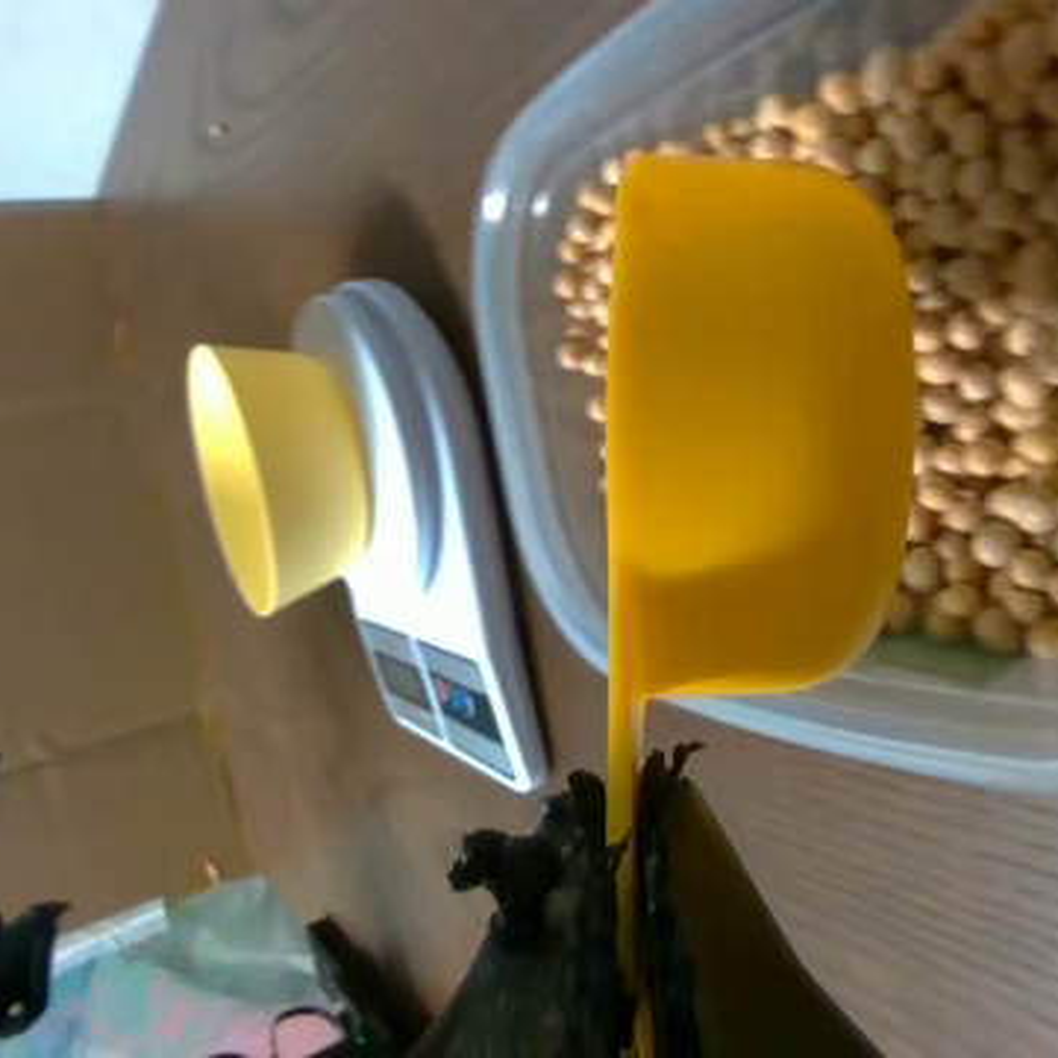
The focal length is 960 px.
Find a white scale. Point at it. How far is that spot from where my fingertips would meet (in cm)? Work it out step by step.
Where the fingertips would meet: at (597, 874), depth: about 9.5 cm
White scale: at (427, 583), depth: about 39.7 cm
Ahead = object depth - fingertip depth = 39.7 - 9.5 = 30.2 cm
Right of the fingertips: about -7.1 cm
Down from the fingertips: about -1.0 cm
Distance = sqrt(ahead^2 + right^2 + down^2) = sqrt(30.2^2 + (-7.1)^2 + (-1.0)^2) = 31.0 cm
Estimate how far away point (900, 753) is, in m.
0.14
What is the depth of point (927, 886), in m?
0.24
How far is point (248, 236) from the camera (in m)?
0.59
